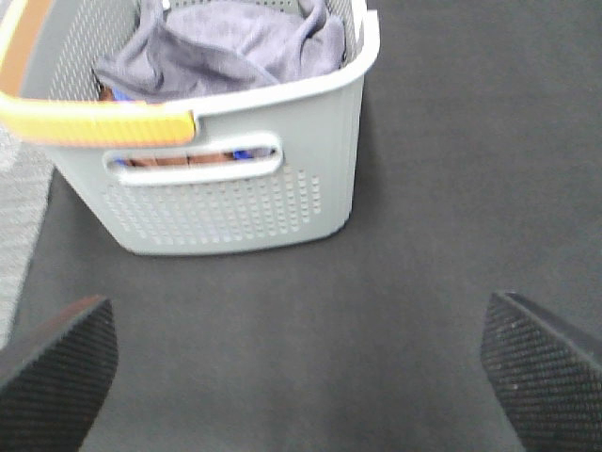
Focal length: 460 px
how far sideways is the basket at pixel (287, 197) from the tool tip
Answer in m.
Left: 0.006 m
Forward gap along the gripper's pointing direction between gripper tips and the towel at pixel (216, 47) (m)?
0.349 m
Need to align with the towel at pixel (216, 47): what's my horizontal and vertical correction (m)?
Left: 0.070 m, up: 0.056 m
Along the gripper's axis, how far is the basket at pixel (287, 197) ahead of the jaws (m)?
0.245 m
